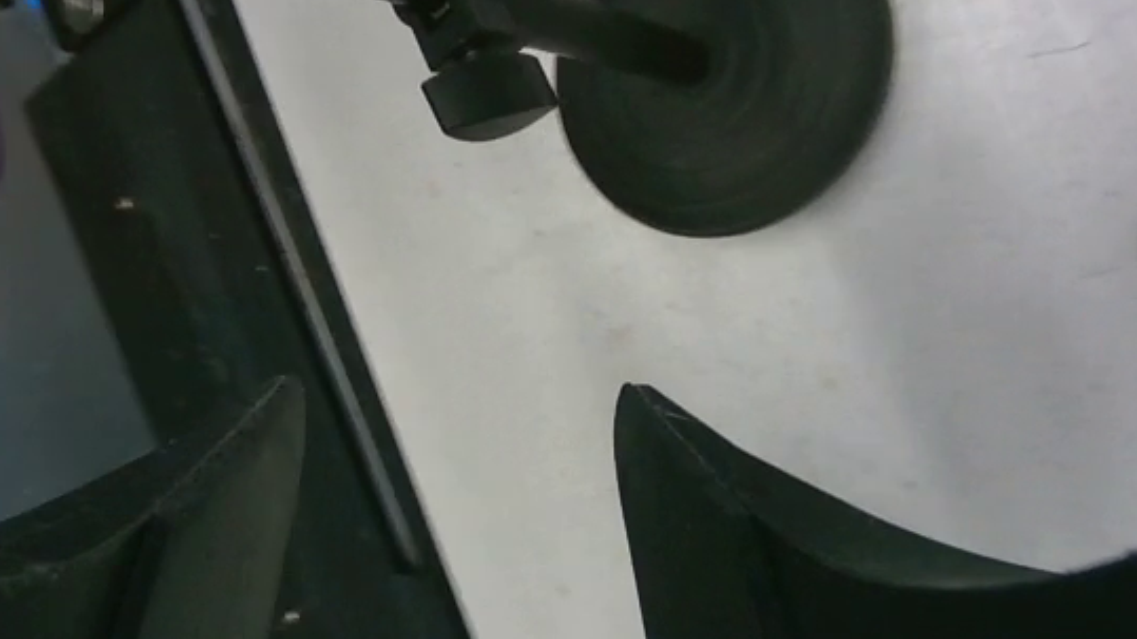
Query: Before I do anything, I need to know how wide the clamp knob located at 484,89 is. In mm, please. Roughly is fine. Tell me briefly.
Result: Roughly 25mm.
